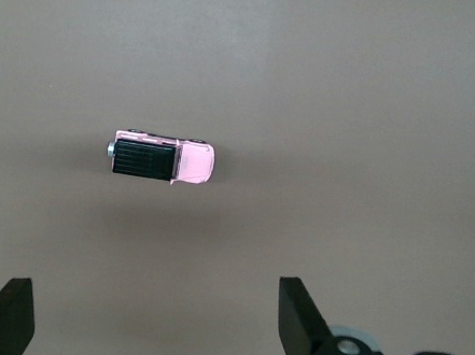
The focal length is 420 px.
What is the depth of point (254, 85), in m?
0.53
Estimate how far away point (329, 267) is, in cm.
56.6
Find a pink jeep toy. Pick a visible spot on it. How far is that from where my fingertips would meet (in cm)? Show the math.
Where the fingertips would meet: at (157, 286), depth ≈ 16.4 cm
Pink jeep toy: at (144, 155), depth ≈ 49.3 cm
Forward = object depth - fingertip depth = 49.3 - 16.4 = 32.9 cm
Right of the fingertips ≈ -3.5 cm
Down from the fingertips ≈ -3.0 cm
Straight-line distance = √(forward² + right² + down²) = √(32.9² + (-3.5)² + (-3.0)²) = 33.2 cm
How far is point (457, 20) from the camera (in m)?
0.53
